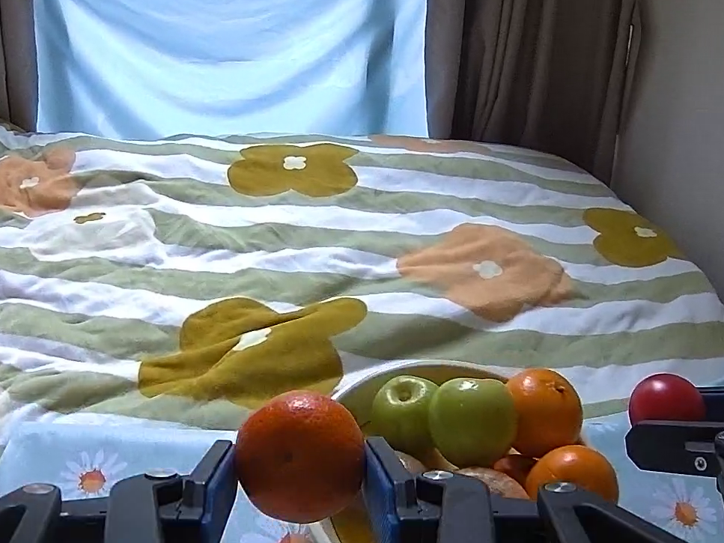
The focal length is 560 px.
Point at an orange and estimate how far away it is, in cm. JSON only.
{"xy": [299, 451], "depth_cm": 13.4}
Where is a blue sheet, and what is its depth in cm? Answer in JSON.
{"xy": [232, 25], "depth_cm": 135.8}
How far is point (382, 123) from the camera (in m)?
1.553
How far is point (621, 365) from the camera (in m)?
0.690
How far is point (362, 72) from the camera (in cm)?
146.0
